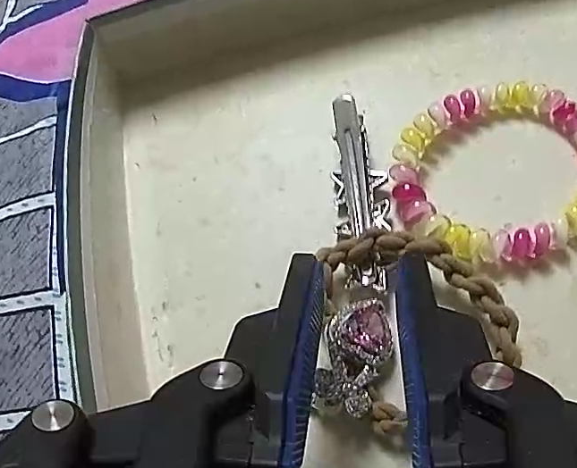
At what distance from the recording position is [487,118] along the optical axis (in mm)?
174

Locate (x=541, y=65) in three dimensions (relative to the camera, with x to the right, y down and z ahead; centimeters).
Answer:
(9.4, -6.1, 18.4)

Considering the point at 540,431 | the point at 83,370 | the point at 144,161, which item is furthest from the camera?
the point at 144,161

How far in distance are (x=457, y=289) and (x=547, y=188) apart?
46 millimetres

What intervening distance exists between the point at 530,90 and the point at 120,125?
0.149 metres

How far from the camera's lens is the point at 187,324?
160 millimetres

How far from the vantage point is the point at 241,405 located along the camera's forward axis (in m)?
0.084

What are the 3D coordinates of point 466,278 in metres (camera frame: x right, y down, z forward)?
(0.047, 0.013, 0.142)

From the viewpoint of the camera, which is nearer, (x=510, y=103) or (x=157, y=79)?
(x=510, y=103)

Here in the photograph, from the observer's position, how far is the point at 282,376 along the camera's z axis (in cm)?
8.9

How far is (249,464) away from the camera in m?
0.076

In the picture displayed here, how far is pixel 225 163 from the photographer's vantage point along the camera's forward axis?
18.5 cm

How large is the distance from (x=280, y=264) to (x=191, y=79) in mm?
85

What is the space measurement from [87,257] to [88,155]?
37 mm

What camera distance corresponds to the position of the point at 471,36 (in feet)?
0.640

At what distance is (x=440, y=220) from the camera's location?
151mm

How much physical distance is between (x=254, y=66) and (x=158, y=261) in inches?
3.28

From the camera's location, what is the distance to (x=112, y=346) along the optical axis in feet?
0.466

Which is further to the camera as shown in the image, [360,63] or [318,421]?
[360,63]

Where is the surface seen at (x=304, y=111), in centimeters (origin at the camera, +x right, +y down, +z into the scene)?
(0.5, -4.3, 19.0)

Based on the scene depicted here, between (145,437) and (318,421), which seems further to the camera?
(318,421)

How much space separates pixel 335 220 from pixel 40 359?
0.105 meters

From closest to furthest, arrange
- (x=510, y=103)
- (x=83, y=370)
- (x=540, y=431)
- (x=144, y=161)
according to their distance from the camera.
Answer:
(x=540, y=431)
(x=83, y=370)
(x=510, y=103)
(x=144, y=161)
